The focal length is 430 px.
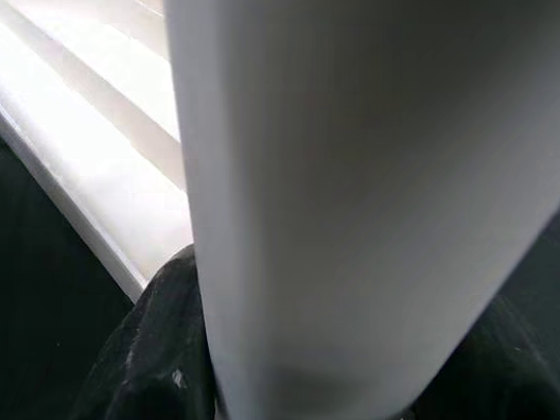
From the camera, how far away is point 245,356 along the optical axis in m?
0.06

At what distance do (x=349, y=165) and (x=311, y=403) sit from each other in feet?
0.11

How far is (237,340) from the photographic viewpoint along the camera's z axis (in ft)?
0.20

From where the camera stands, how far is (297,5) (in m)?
0.05

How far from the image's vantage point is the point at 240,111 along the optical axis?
5.5cm

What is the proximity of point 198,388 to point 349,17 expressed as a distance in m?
0.05

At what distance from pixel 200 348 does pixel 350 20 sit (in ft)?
0.15

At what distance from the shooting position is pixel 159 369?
56 millimetres

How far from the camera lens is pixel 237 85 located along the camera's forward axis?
0.176 ft

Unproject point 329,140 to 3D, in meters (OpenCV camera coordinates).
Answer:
(0.006, -0.009, 0.053)

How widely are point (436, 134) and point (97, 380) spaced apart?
5.4cm

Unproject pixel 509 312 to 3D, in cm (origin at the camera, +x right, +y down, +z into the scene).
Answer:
(3.4, 1.5, 6.5)

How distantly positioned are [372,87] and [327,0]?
0.42 inches

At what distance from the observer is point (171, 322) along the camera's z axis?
0.06m

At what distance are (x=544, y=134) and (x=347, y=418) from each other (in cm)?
4.6

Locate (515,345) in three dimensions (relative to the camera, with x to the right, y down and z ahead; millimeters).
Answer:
(33, 19, 61)

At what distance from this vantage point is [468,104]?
5.0 centimetres

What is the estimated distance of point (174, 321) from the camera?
0.06m
